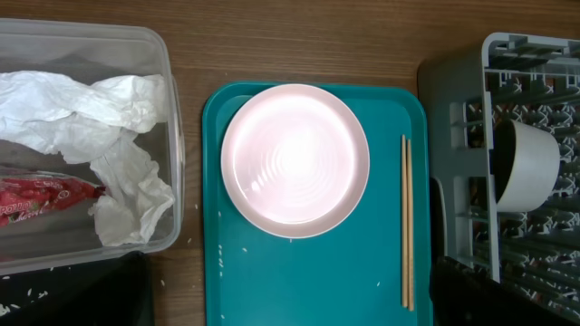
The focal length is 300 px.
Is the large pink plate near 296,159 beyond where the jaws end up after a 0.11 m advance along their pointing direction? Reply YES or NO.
YES.
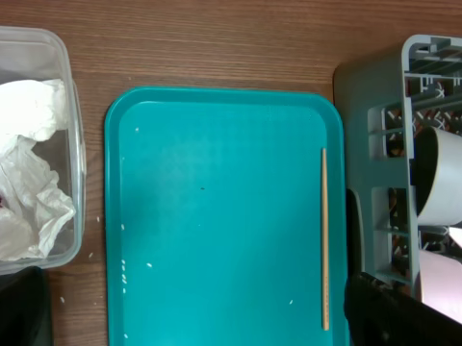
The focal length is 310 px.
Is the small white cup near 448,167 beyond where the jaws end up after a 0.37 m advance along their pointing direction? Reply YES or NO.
NO.
